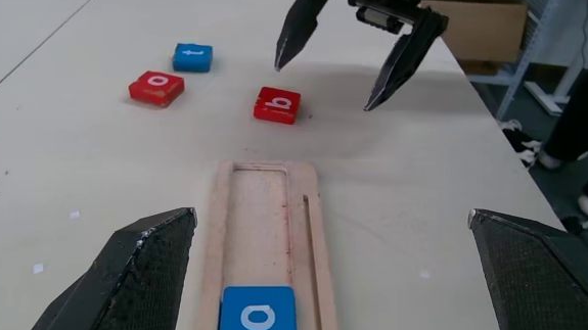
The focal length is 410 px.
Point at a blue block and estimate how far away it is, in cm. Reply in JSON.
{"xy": [259, 314], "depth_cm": 17.0}
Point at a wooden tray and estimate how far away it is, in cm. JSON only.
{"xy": [266, 228], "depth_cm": 21.2}
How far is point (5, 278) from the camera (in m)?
0.176
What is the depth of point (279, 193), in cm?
23.3
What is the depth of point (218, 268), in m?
0.189
